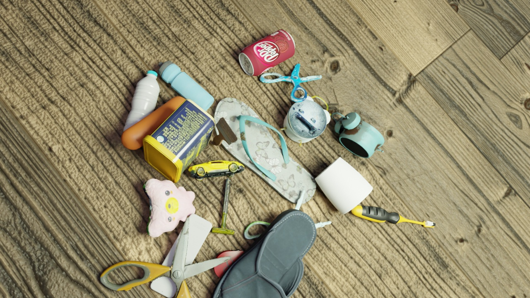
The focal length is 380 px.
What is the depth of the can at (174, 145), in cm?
67.6
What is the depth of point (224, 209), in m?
0.707
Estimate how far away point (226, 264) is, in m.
0.682
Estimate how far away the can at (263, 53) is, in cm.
80.6
